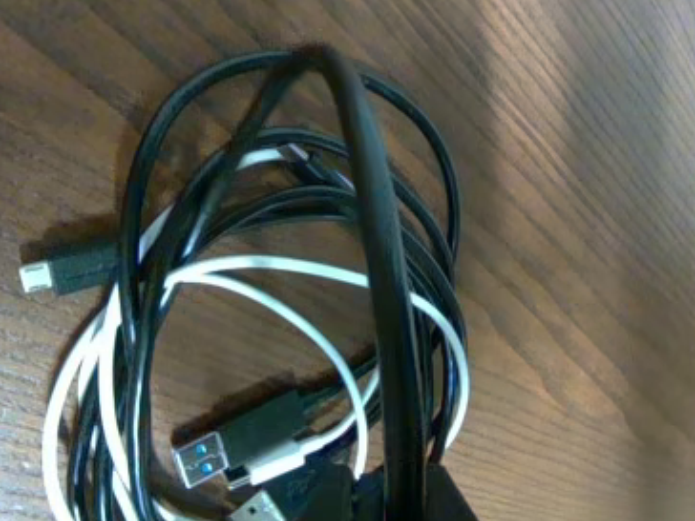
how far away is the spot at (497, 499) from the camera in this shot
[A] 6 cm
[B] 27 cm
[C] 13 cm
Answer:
[B] 27 cm
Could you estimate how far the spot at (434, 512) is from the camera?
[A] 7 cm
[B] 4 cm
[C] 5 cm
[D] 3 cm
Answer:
[A] 7 cm
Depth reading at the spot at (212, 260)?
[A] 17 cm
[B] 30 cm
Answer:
[A] 17 cm
